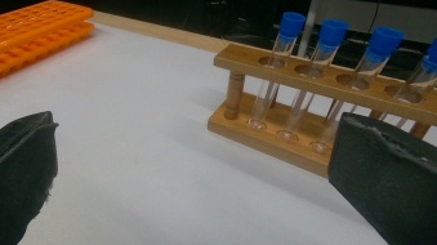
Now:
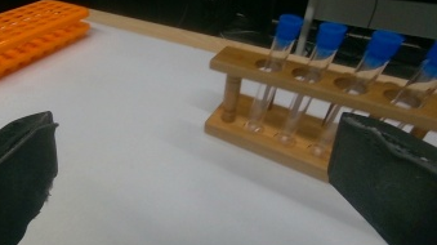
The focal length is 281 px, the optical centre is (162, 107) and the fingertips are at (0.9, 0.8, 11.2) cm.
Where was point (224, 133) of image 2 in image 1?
[227, 130]
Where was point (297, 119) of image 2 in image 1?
[299, 117]
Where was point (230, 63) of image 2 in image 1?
[233, 60]
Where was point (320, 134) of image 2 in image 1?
[322, 132]
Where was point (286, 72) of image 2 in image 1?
[289, 69]
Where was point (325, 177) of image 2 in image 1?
[326, 176]
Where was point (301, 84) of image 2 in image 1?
[303, 80]
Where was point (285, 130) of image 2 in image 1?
[287, 128]
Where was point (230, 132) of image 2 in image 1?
[233, 129]
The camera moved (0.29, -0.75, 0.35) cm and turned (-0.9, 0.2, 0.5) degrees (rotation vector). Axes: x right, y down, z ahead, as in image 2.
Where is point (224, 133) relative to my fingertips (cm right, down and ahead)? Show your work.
In image 1: (227, 130)
Lens distortion: small
Without the rotation = (227, 130) rotated by (0.9, -0.2, -0.5) degrees = (226, 125)
Shift in y = 125 - 133 = -8 px, too small to triangulate
Depth ≈ 27.6 cm
Right of the camera = (x - centre x) · depth / focal length = (224 - 162) · 27.6 / 281 = 6.1 cm
Down from the camera = (y - centre y) · depth / focal length = (133 - 107) · 27.6 / 281 = 2.6 cm
From the fingertips = (right, down, depth) - fingertips = (6.1, 2.6, 27.6) - (0.9, 0.8, 11.2) = (5.2, 1.8, 16.4) cm
Between the fingers? no
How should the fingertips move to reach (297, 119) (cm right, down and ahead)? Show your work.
In image 1: (299, 117)
Lens distortion: small
Without the rotation = (299, 117) rotated by (0.9, -0.2, -0.5) degrees = (298, 111)
Shift in y = 111 - 119 = -8 px, too small to triangulate
Depth ≈ 24.4 cm
Right of the camera = (x - centre x) · depth / focal length = (297 - 162) · 24.4 / 281 = 11.7 cm
Down from the camera = (y - centre y) · depth / focal length = (119 - 107) · 24.4 / 281 = 1.0 cm
From the fingertips = (right, down, depth) - fingertips = (11.7, 1.0, 24.4) - (0.9, 0.8, 11.2) = (10.8, 0.2, 13.2) cm
Between the fingers? no
